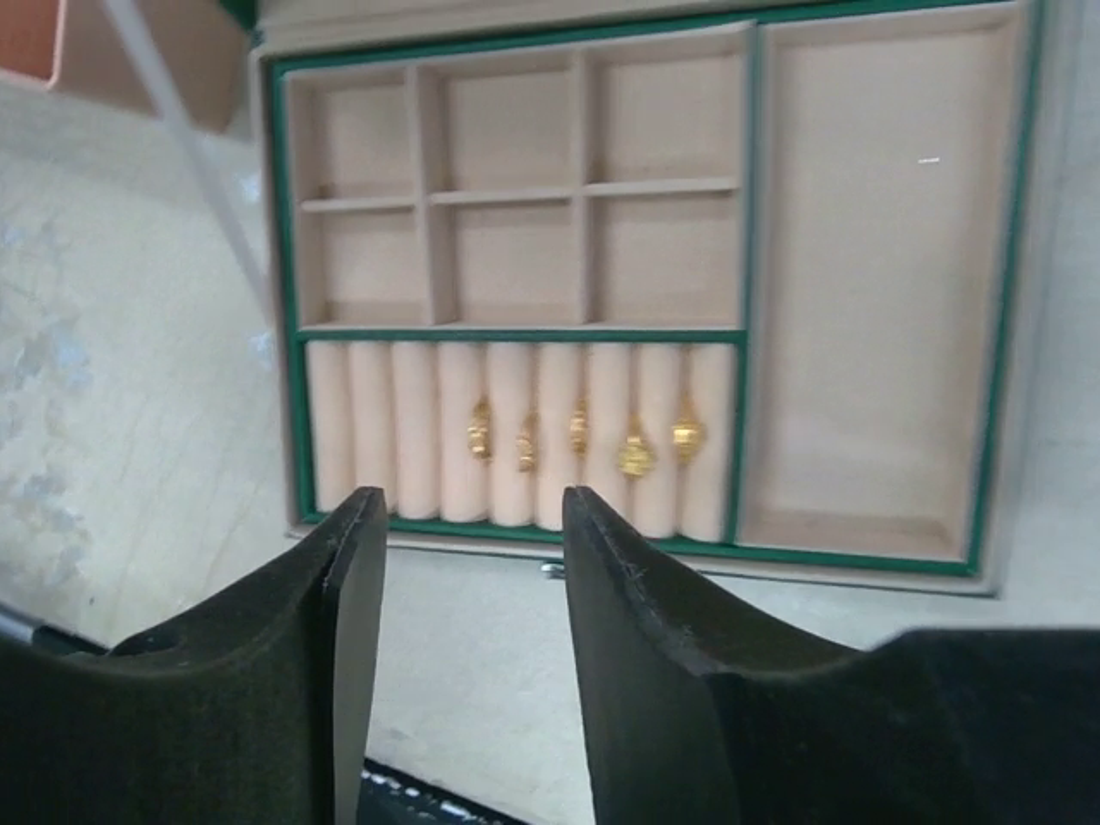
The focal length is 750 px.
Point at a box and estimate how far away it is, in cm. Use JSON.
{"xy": [662, 222], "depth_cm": 23.0}
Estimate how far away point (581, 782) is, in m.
0.326
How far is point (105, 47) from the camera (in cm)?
23.9
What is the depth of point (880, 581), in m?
0.217
